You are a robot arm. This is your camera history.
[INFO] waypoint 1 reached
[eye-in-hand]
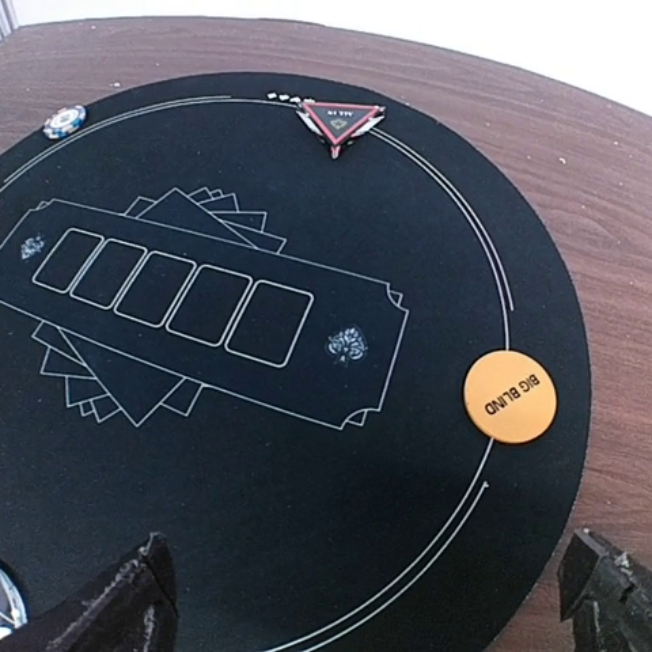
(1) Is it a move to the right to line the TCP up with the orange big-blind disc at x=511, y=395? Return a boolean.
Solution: True
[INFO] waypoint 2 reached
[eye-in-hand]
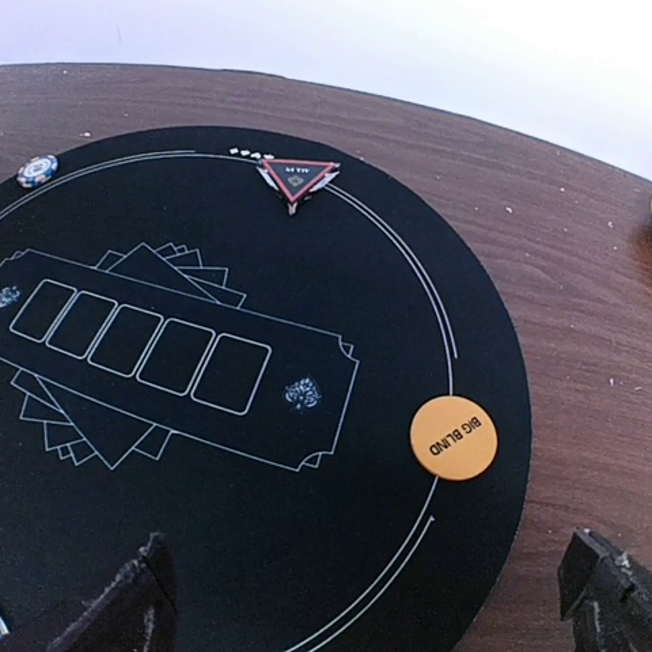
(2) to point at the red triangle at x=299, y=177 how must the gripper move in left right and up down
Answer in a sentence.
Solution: Slide 0.054 metres to the left and 0.052 metres up.
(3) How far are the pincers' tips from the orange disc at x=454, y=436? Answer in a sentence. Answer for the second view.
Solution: It measures 0.155 metres.
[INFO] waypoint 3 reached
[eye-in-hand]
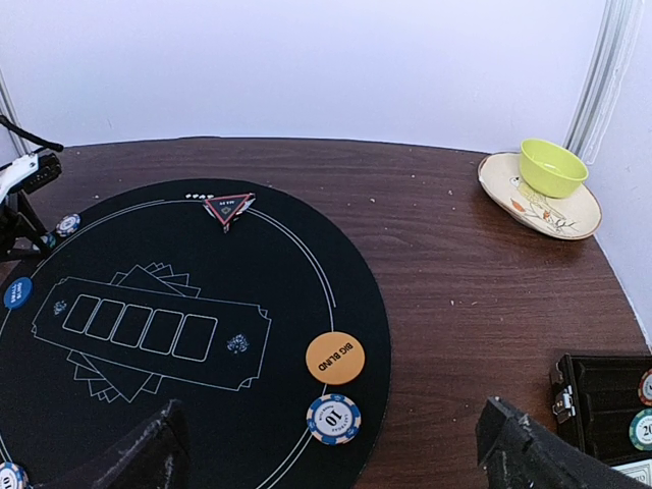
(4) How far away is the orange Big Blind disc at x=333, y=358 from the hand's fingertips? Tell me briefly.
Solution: 0.188 metres away.
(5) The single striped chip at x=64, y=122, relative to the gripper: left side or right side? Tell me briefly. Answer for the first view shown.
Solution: Left!
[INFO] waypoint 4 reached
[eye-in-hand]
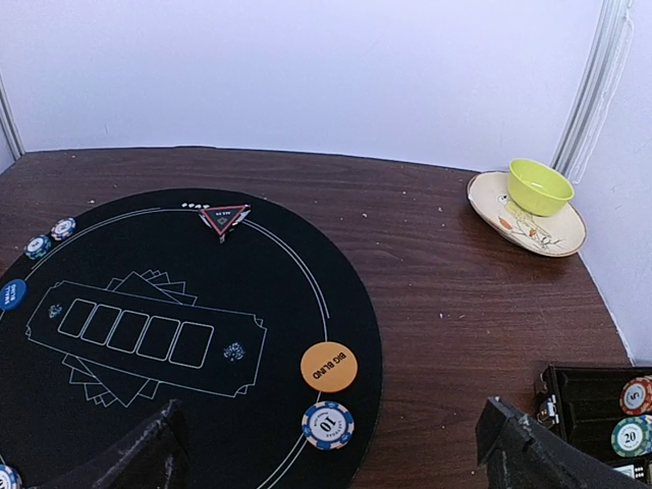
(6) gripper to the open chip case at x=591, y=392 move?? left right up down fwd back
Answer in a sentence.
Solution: Shift 0.243 metres to the right, 0.139 metres down and 0.101 metres forward.
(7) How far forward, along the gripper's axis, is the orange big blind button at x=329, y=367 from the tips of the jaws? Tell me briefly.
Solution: Close to 0.154 metres.
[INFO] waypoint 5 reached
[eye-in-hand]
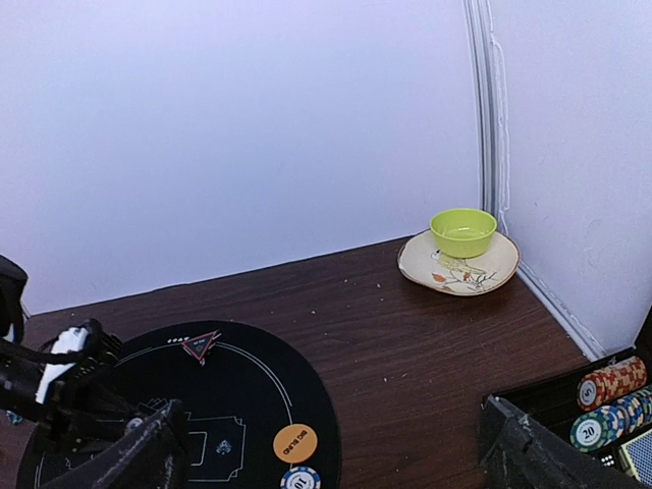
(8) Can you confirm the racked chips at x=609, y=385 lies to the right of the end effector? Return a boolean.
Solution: True
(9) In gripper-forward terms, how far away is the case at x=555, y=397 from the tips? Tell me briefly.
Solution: Still 0.134 metres.
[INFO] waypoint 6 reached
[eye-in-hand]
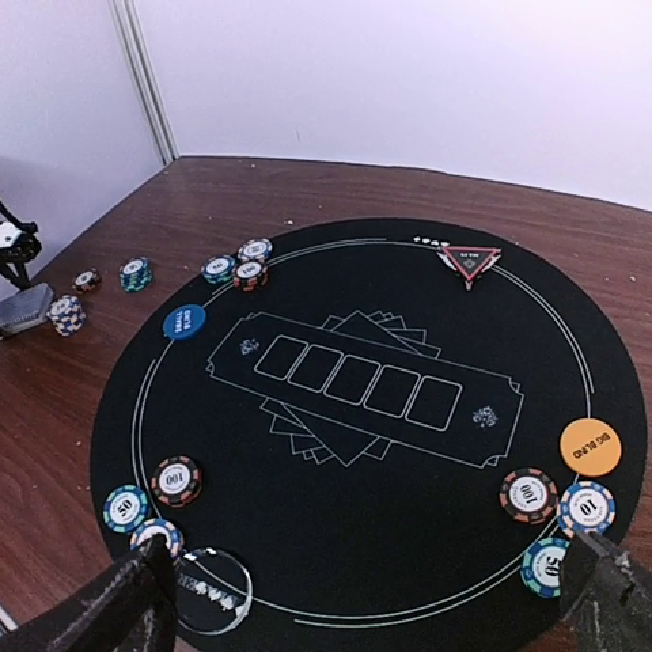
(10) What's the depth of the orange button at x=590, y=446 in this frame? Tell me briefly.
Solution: Close to 0.305 metres.
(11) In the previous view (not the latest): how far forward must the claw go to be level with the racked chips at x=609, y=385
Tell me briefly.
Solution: Close to 0.108 metres.
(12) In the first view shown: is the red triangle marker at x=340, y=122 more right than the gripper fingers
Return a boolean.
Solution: False
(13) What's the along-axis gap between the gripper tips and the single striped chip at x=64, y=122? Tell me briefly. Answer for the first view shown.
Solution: Around 0.289 metres forward.
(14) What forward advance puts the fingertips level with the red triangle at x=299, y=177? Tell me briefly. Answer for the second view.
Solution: Something like 0.298 metres.
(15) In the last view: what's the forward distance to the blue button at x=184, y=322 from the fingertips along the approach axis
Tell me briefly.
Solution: The blue button at x=184, y=322: 0.346 metres.
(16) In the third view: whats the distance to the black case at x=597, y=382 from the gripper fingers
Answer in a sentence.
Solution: Distance is 0.270 metres.
